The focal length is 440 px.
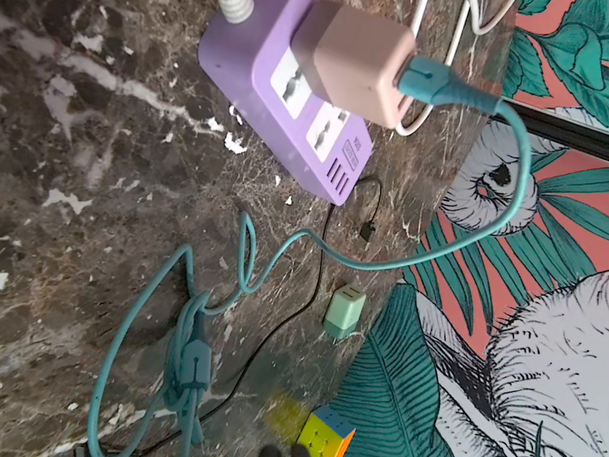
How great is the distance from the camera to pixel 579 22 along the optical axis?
0.656 metres

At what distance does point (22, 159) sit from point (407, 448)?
73.3 centimetres

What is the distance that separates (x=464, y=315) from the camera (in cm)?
78.3

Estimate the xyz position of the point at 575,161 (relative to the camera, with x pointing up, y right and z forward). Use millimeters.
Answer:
(116, 493, 831)

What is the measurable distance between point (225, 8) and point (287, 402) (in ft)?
1.445

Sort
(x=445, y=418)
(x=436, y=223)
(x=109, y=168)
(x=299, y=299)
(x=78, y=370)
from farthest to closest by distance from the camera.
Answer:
(x=436, y=223)
(x=445, y=418)
(x=299, y=299)
(x=78, y=370)
(x=109, y=168)

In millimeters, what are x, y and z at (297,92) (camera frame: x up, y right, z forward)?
(60, -4, 208)

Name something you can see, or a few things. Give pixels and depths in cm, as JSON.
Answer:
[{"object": "pink charger", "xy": [361, 58], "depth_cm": 17.0}, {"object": "purple power strip", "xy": [249, 37], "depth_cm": 17.5}]

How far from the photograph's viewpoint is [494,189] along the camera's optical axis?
85.0 centimetres

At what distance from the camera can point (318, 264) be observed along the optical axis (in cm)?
41.3

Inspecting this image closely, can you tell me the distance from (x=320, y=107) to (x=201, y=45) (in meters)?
0.070

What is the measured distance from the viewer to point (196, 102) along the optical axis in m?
0.199

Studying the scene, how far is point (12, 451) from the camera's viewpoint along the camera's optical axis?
195mm

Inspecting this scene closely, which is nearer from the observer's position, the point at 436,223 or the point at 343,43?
the point at 343,43

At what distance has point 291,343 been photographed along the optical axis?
1.457 ft

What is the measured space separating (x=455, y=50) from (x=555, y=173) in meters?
0.483

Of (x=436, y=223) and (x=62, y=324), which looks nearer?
(x=62, y=324)

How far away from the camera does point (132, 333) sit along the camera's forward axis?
230 millimetres
